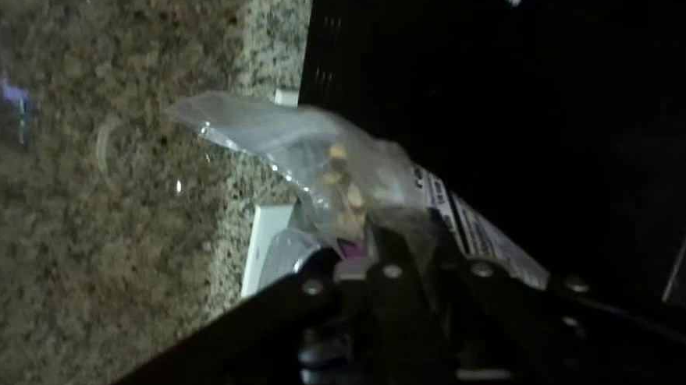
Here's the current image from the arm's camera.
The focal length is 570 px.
- Would you say the surface at column 46, row 58 or the surface at column 679, row 139 is farther from the camera?
(1) the surface at column 46, row 58 (2) the surface at column 679, row 139
- (1) the surface at column 46, row 58
- please estimate depth for the surface at column 42, row 212
(1) 47.4 centimetres (2) 25.5 centimetres
- (1) 47.4 centimetres
- Range to the surface at column 428, row 262?
(1) 4.9 centimetres (2) 14.3 centimetres (3) 8.4 centimetres
- (2) 14.3 centimetres
